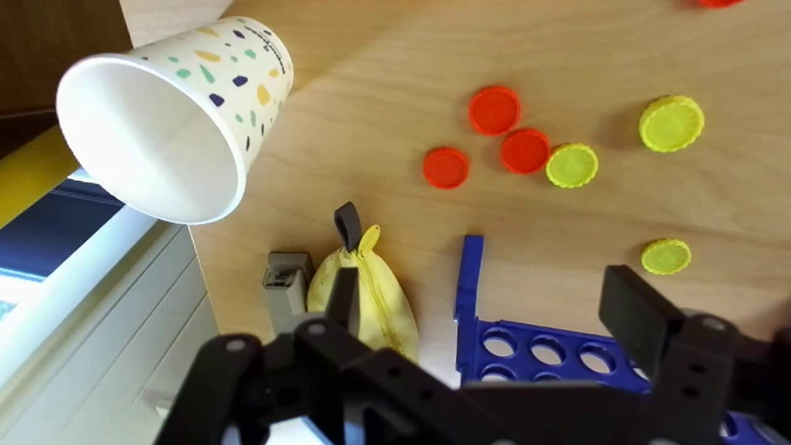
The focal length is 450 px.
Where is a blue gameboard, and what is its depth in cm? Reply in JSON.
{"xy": [571, 353], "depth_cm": 33.2}
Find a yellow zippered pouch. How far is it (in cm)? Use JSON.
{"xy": [384, 303], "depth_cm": 38.3}
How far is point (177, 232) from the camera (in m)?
0.974
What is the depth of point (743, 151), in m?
0.278
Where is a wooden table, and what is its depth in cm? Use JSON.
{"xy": [382, 67], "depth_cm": 28.3}
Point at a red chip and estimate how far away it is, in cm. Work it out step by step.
Position in the image: (524, 150)
Edge pixels: (500, 151), (550, 151)
Size in the image = 550 - 500 = 50 px
Real size ~ 3.2 cm
Depth = focal length * real size / size in the image = 450 * 3.2 / 50 = 28.8 cm
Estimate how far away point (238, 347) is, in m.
0.105
